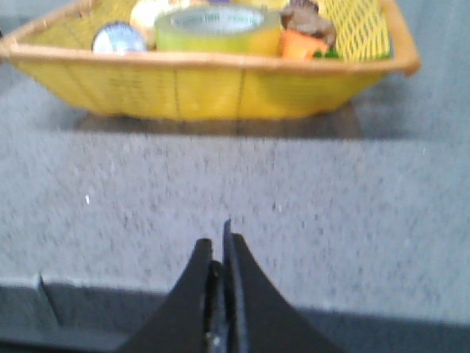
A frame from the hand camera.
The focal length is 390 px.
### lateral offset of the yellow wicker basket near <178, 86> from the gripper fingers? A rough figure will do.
3cm left.

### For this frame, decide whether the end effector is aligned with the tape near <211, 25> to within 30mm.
No.

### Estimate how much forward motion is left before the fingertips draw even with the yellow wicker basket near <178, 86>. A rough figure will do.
18cm.

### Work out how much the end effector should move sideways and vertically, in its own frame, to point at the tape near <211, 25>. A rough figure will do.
1cm left, then 6cm up.

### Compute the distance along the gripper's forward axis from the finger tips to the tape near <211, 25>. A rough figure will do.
32cm.

